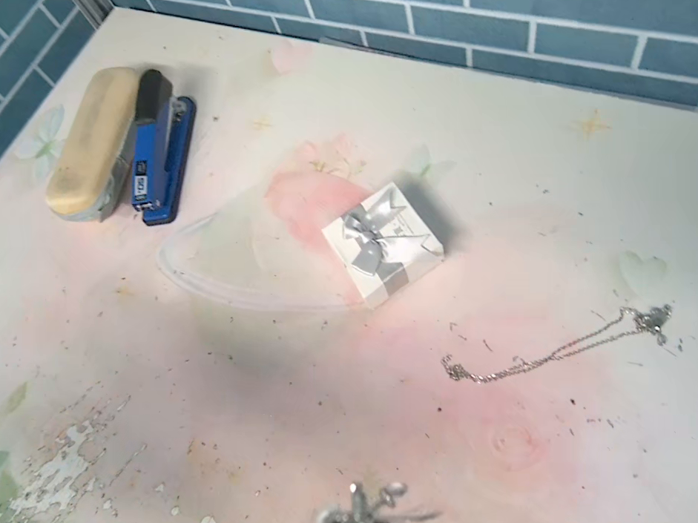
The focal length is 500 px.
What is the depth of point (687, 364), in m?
0.364
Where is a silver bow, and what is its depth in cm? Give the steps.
Location: (381, 250)
Endpoints: (368, 209), (396, 263)
Apparent span = √((396 − 368)² + (263 − 209)²) = 61 px
True span ≈ 5.1 cm
Distance from the camera = focal length × true span ÷ apparent span = 500 × 5.1 ÷ 61 = 41.8 cm
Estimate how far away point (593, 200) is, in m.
0.432
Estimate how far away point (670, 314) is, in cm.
38.1
